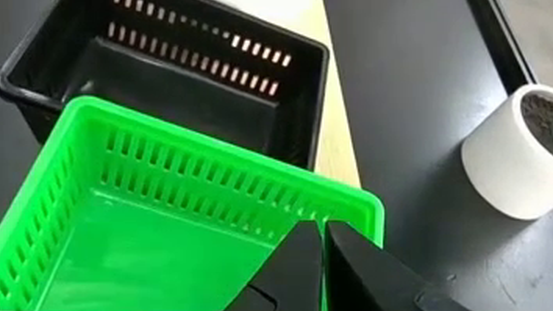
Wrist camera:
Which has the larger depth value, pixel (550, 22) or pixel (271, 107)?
pixel (550, 22)
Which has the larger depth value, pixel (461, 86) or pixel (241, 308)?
pixel (461, 86)
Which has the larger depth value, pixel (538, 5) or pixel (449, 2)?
pixel (538, 5)
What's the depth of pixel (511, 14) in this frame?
244.8 centimeters
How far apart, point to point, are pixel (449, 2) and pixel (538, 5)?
234.5 centimeters
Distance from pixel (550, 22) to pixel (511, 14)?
26.2 centimeters
